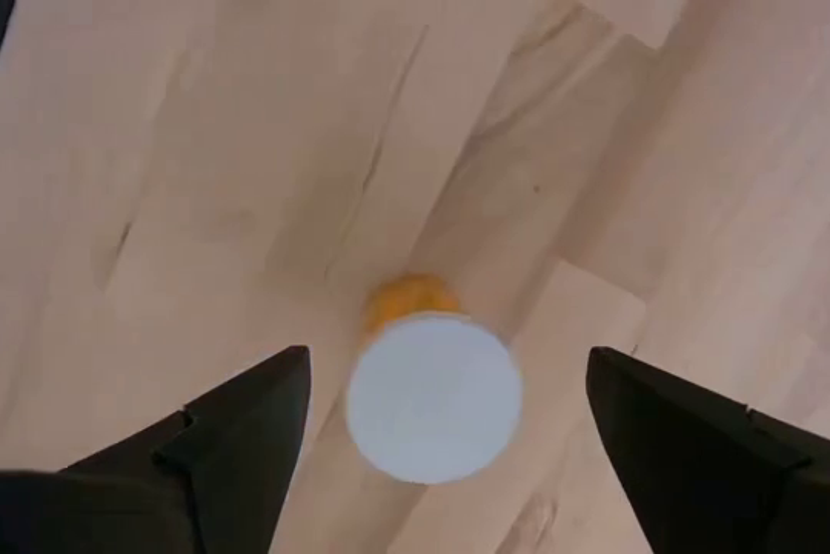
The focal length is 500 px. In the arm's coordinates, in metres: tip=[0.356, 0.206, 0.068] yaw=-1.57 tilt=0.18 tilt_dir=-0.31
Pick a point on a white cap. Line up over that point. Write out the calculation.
White cap: at (431, 397)
Where the gripper would land: (451, 350)
Offset right in the image ≈ -0.004 m
Offset up in the image ≈ -0.012 m
Image right, in the arm's axes = (cos(yaw), sin(yaw)) = (cos(-1.57), sin(-1.57)) = (0.001, -1.000)
Image up, in the arm's axes = (-sin(yaw), cos(yaw)) = (1.000, 0.001)
Move = offset right × image right + offset up × image up = -0.004 × (0.001, -1.000) + (-0.012) × (1.000, 0.001) = (-0.012, 0.004) m
New position = tip + move = (0.356, 0.206) + (-0.012, 0.004) = (0.344, 0.210) m
Distance to move = √((-0.012)² + 0.004²) = 0.013 m
Already lined up (within 0.02 m)? 0.013 < 0.02, so yes
